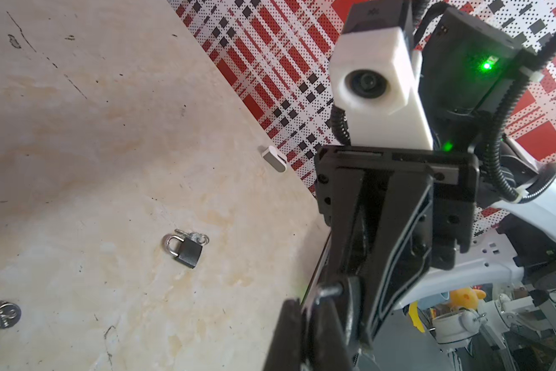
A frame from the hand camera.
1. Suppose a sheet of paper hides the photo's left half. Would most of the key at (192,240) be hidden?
Yes.
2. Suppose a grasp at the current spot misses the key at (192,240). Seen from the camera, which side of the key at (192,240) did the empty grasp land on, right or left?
Right.
